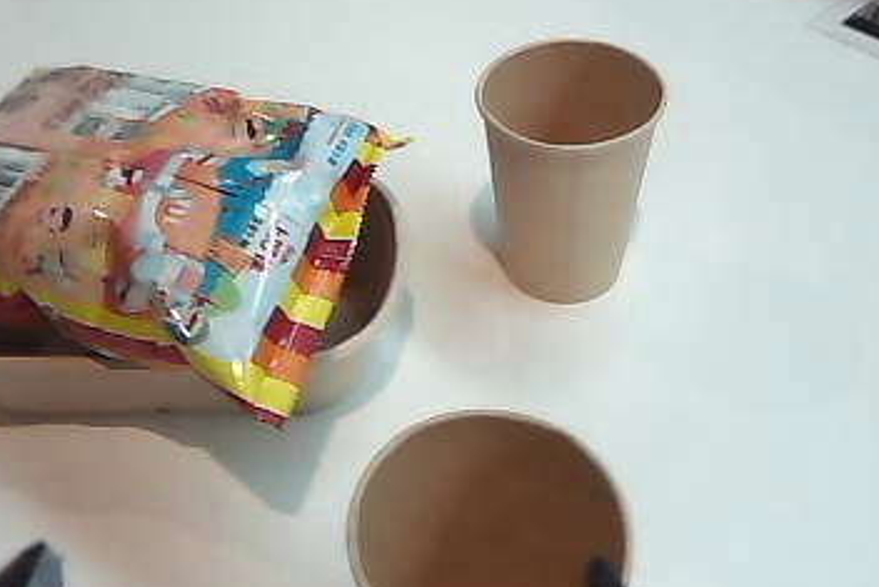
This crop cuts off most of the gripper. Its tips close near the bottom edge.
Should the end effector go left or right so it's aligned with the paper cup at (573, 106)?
Right.
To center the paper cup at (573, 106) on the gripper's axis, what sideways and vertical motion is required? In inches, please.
It's 2.5 inches right and 6.2 inches down in the gripper's frame.
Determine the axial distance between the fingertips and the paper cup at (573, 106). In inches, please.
The paper cup at (573, 106) is 14.0 inches ahead.
